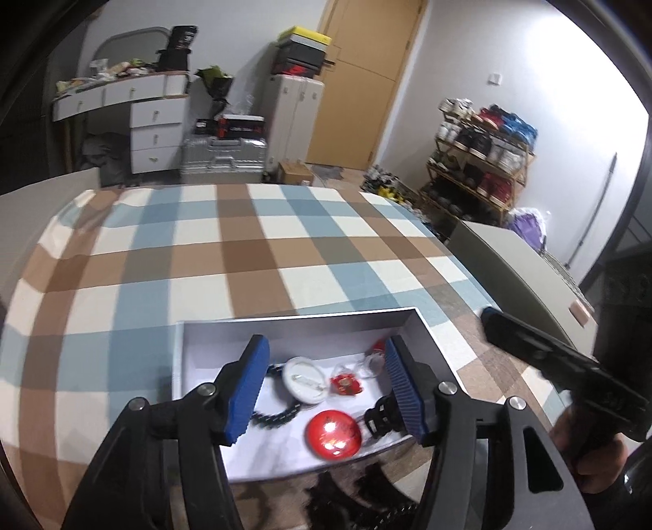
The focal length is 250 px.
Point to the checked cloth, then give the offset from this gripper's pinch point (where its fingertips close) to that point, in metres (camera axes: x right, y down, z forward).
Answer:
(245,252), offset (-0.102, -0.068, 0.171)

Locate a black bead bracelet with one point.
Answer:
[277,413]

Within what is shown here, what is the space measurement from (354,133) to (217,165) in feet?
4.71

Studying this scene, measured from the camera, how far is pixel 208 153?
108.2cm

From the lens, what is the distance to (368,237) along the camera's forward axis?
0.41m

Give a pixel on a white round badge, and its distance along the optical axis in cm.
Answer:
(303, 379), 18.5 cm

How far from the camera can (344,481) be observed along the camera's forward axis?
0.450 feet

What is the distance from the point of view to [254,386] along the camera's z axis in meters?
0.09

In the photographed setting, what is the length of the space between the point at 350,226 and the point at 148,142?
1.45 metres

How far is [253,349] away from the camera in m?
0.10

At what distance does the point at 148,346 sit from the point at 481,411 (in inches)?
9.22

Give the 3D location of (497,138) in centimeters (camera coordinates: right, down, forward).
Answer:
(100.3, -82.6, 104.3)

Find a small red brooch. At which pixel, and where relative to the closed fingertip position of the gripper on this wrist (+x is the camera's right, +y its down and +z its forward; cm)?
(346,385), offset (1.6, 5.2, 6.0)

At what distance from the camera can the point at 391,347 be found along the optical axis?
4.24 inches

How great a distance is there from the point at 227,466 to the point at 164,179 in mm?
1650

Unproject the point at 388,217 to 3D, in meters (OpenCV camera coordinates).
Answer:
(0.128, -0.128, 0.498)

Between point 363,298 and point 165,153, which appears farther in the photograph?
point 165,153

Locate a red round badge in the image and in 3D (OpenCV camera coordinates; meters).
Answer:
[333,433], at (0.005, 0.113, 0.158)

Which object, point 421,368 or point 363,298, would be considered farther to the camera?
point 363,298

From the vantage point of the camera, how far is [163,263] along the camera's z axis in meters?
0.25

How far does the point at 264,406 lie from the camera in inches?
6.65

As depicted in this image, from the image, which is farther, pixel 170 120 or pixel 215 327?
pixel 170 120

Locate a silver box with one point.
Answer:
(297, 322)
